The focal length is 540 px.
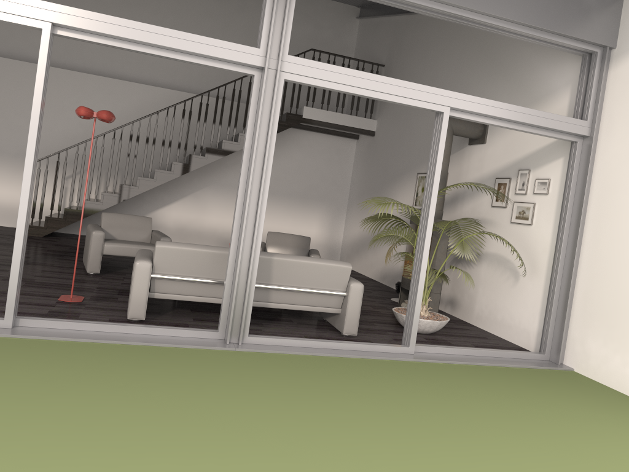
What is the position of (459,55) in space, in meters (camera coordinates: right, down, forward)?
(2.12, -2.32, 7.95)

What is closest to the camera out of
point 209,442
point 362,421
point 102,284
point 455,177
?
point 209,442

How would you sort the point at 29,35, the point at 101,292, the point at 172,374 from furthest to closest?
the point at 29,35
the point at 101,292
the point at 172,374

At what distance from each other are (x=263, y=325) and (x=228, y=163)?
6.27m

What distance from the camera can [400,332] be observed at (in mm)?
5743

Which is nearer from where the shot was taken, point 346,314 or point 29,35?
point 346,314

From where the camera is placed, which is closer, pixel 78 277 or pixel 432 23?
pixel 78 277

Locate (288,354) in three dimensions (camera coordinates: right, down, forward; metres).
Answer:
(-0.21, 1.11, 4.31)

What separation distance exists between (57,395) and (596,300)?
176 inches

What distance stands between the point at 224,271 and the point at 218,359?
3.42ft

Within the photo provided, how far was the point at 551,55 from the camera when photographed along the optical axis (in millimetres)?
6011

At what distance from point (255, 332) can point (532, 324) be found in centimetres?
297

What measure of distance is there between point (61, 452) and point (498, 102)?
425cm

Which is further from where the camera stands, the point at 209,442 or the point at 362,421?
the point at 362,421

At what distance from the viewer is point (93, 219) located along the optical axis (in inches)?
405

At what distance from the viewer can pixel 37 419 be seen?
8.60ft

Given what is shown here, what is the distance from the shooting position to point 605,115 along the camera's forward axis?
5.16m

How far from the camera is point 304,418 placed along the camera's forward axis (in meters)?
3.10

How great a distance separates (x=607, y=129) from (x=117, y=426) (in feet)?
15.8

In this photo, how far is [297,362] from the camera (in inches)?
164

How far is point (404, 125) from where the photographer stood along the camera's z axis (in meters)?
9.46

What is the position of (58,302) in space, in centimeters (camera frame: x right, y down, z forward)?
(-232, 79, 492)

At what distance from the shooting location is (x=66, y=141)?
10.1 m
